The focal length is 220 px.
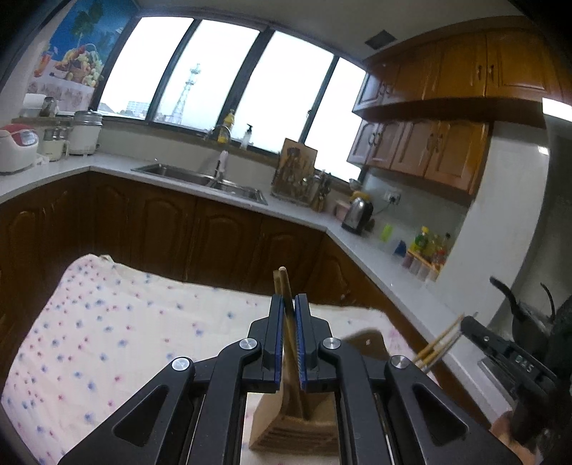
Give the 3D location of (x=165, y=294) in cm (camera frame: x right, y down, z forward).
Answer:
(-19.6, 8.8, 32.1)

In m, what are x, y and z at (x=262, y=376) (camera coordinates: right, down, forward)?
(-0.008, 0.045, 0.064)

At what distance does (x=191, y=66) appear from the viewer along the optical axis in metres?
1.257

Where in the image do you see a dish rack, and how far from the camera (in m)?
(298, 179), 1.477 m

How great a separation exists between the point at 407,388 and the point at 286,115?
169.3cm

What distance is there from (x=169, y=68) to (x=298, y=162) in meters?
1.336

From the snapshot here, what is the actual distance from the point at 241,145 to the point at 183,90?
711 millimetres

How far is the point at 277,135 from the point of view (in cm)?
148.2

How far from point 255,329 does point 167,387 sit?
4.4 cm

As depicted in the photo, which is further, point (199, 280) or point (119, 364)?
point (199, 280)

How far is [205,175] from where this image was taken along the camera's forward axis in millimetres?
1385

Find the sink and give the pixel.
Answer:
(200, 179)

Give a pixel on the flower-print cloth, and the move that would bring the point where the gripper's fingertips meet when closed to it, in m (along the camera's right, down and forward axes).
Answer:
(118, 333), offset (-0.216, 0.084, 0.079)

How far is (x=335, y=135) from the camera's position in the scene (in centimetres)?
150.1

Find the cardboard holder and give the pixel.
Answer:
(282, 435)

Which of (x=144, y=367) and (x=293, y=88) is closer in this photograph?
(x=144, y=367)

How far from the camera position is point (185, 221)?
0.952m

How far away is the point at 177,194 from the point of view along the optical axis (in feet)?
3.013

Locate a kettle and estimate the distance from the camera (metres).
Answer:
(357, 215), 1.326 metres

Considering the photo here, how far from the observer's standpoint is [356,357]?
67 mm

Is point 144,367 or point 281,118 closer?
point 144,367

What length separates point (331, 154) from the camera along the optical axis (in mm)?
1542
